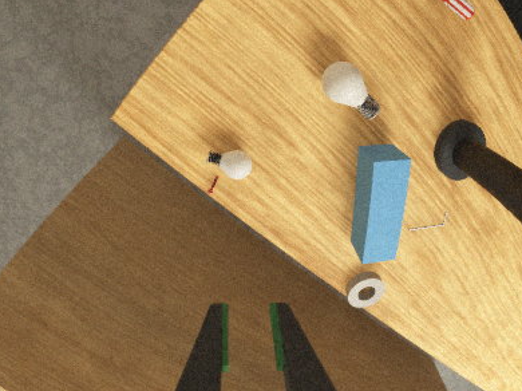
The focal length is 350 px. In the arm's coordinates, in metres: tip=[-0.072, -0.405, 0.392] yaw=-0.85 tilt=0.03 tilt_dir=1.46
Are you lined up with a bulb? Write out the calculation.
Bulb: pixel (232, 162)
Going straight down, the gripper lands at: (239, 113)
Error right in the image ≈ -0.007 m
Error up in the image ≈ -0.054 m
Image right, in the arm's axes = (cos(yaw), sin(yaw)) = (cos(-0.85), sin(-0.85)) = (0.660, -0.751)
Image up, in the arm's axes = (-sin(yaw), cos(yaw)) = (0.751, 0.660)
Move = error right · image right + error up · image up = -0.007 · (0.660, -0.751) + (-0.054) · (0.751, 0.660) = (-0.045, -0.030) m
Target = tip + move = (-0.072, -0.405) + (-0.045, -0.030) = (-0.117, -0.435) m
Length of the move = √((-0.045)² + (-0.030)²) = 0.054 m
Lined up (within 0.02 m)? 0.054 ≥ 0.02, so no
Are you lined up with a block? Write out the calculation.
Block: pixel (379, 201)
Going straight down, the gripper lands at: (239, 113)
Error right in the image ≈ 0.179 m
Error up in the image ≈ -0.090 m
Image right, in the arm's axes = (cos(yaw), sin(yaw)) = (cos(-0.85), sin(-0.85)) = (0.660, -0.751)
Image up, in the arm's axes = (-sin(yaw), cos(yaw)) = (0.751, 0.660)
Move = error right · image right + error up · image up = 0.179 · (0.660, -0.751) + (-0.090) · (0.751, 0.660) = (0.051, -0.194) m
Target = tip + move = (-0.072, -0.405) + (0.051, -0.194) = (-0.021, -0.599) m
Length of the move = √(0.051² + (-0.194)²) = 0.201 m
Lined up (within 0.02 m)? 0.201 ≥ 0.02, so no
